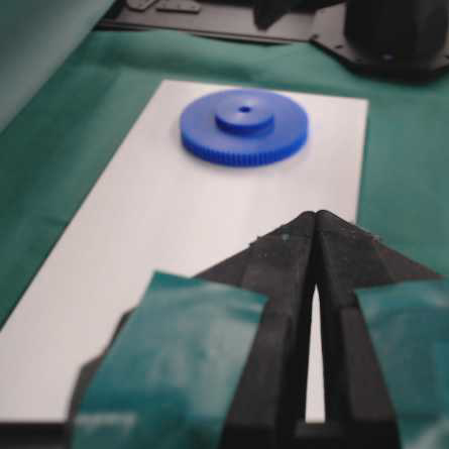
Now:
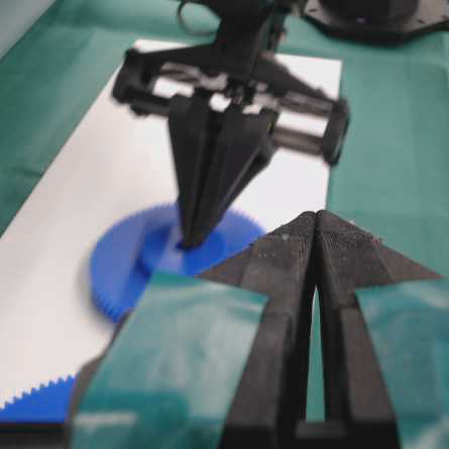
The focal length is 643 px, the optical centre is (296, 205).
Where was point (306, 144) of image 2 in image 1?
moved
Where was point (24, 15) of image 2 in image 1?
[53, 56]
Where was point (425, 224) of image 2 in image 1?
out of view
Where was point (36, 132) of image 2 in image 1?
[62, 177]
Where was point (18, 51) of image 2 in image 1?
[46, 93]
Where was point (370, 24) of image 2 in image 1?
[397, 61]
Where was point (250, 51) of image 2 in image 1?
moved
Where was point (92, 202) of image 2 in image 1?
[115, 252]
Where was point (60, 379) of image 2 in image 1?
hidden
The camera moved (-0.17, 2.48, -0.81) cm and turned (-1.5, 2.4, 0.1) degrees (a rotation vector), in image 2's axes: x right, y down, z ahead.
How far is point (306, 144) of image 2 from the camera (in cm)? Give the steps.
Same point in image 1: it moved, so can't triangulate
Depth by eye: about 39.2 cm
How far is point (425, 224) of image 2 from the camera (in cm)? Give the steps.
Same point in image 1: out of view, so can't triangulate
Depth by eye: about 49.0 cm
